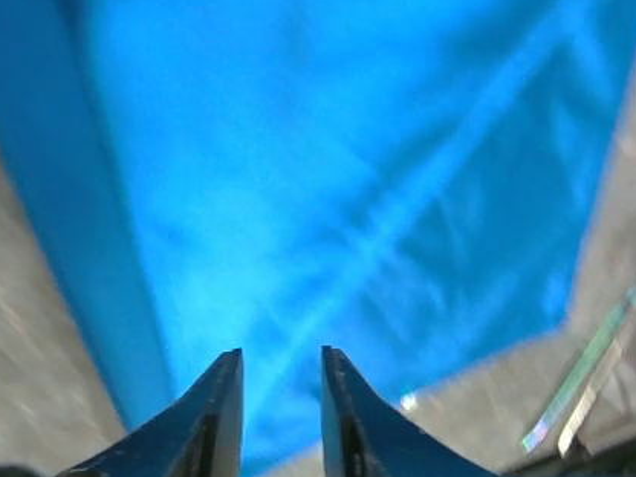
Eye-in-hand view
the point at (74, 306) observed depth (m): 0.189
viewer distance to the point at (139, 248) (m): 0.185
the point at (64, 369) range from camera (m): 0.205
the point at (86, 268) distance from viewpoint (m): 0.182
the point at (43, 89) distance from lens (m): 0.151
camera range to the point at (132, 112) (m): 0.164
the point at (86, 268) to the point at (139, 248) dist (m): 0.017
